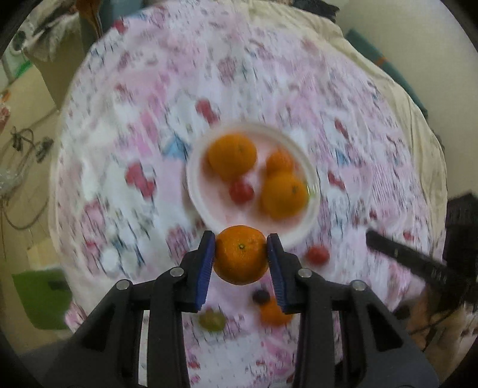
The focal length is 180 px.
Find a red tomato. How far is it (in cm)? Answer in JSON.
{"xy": [241, 192], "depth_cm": 23.4}
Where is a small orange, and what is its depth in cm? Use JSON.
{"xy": [241, 251], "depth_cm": 11.3}
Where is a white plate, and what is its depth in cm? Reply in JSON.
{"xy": [291, 236], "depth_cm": 23.5}
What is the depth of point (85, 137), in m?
0.191
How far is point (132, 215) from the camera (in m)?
0.179
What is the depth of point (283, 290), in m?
0.069
